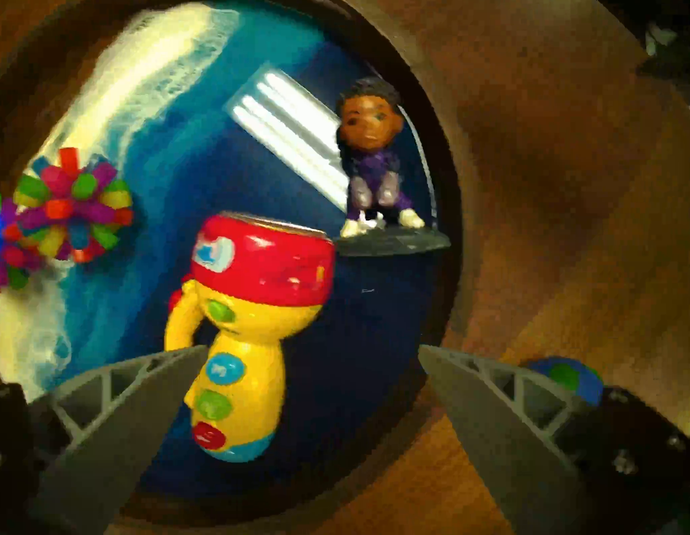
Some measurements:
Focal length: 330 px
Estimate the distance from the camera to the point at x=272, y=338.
Roughly 17.0 cm.

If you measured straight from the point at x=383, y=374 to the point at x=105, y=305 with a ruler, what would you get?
The distance is about 21.1 cm.

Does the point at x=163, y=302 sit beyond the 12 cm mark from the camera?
yes

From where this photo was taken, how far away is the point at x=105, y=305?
I'd estimate 21.6 cm.

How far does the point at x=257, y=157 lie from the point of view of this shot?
The camera is 22.3 cm from the point at x=257, y=157.

